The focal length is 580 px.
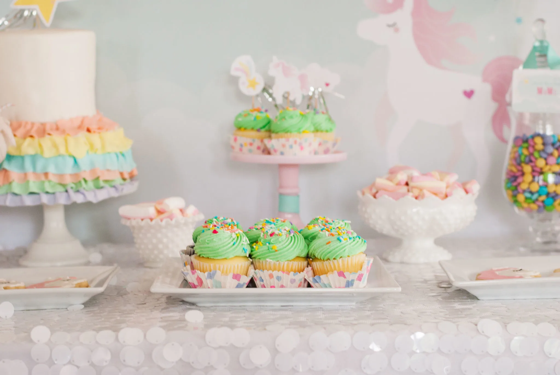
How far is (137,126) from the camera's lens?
54.6 inches

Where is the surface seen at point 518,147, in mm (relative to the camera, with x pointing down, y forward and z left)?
(-85, 1226, -506)

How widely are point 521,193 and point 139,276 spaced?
80 cm

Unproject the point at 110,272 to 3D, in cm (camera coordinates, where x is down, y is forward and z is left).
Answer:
(14, 97, 29)

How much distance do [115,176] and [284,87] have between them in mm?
423

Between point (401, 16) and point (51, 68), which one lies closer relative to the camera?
point (51, 68)

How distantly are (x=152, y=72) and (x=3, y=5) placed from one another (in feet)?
1.23

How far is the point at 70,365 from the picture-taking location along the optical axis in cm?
74

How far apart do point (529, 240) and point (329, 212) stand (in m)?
0.46

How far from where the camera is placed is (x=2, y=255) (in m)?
1.28

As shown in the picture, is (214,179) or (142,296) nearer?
(142,296)

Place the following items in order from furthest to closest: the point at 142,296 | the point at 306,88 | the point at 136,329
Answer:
1. the point at 306,88
2. the point at 142,296
3. the point at 136,329

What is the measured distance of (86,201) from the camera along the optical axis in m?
1.36

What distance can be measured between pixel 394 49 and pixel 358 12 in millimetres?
121

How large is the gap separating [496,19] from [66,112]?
987mm

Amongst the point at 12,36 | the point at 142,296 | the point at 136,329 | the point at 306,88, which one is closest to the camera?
the point at 136,329

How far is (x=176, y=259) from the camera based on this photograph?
102cm

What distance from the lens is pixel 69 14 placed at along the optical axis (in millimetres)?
1354

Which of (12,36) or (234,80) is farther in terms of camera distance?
(234,80)

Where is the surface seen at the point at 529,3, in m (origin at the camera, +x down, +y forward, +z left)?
(-0.43, 1.35, -0.58)

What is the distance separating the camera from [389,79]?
4.50 feet

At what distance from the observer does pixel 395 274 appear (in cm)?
107

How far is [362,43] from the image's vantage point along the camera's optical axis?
53.6 inches
